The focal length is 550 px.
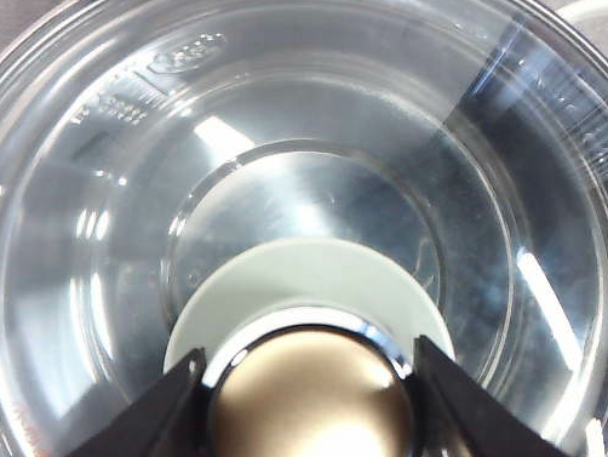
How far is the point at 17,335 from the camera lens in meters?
0.189

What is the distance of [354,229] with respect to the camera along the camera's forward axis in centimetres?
25.5

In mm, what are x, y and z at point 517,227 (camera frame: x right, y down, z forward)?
(92, -1, 235)

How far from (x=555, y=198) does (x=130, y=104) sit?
15.1cm

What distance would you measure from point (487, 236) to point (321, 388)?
18.3 cm

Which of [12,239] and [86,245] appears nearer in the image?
[12,239]

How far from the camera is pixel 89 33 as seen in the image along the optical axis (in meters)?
0.157

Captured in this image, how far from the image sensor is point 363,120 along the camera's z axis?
23.7cm

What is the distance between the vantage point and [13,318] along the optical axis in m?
0.187

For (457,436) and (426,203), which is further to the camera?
(426,203)

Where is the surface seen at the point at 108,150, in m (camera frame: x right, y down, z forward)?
(-0.070, -0.028, 0.199)

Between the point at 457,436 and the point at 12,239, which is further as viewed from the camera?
the point at 12,239

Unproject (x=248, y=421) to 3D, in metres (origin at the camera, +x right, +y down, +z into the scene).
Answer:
(-0.008, 0.029, 0.084)

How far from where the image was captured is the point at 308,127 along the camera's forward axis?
0.786 feet

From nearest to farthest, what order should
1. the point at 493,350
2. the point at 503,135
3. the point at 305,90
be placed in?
the point at 503,135 < the point at 305,90 < the point at 493,350

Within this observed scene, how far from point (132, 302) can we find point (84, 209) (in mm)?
58

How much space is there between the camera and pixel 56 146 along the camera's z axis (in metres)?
0.176

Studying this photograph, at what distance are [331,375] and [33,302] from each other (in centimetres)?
14.7

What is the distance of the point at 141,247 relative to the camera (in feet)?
0.812

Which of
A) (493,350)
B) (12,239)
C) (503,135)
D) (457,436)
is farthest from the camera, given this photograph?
(493,350)

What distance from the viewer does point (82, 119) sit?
17.7cm

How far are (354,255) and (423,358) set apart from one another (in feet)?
0.129

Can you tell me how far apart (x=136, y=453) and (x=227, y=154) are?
0.630ft
